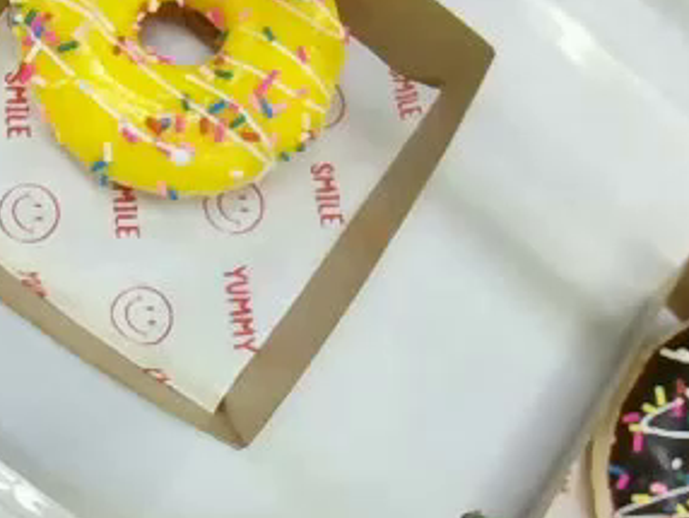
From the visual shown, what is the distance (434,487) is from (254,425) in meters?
0.07

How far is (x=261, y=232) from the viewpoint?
0.836ft

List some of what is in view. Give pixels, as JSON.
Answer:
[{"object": "yellow sprinkled donut", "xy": [179, 42]}]

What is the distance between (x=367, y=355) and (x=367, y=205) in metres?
0.04

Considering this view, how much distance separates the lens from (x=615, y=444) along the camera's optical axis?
25.1cm

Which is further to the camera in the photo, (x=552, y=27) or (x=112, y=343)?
(x=552, y=27)

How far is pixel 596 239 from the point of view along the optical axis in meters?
0.29

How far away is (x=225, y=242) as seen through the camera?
252 mm

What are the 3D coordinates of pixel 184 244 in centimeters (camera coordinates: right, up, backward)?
(-4.6, 0.4, -24.9)

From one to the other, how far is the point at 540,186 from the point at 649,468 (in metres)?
0.10

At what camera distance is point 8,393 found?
0.22 m

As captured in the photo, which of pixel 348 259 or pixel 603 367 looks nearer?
pixel 348 259

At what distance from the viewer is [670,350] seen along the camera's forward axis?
25.7cm

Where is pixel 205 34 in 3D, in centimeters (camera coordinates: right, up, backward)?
(-4.0, 6.7, -25.2)

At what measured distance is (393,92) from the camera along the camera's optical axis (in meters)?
0.27

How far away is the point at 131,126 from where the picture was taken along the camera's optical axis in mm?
221

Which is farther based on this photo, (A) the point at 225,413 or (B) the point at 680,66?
(B) the point at 680,66

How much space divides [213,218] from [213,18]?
0.06m
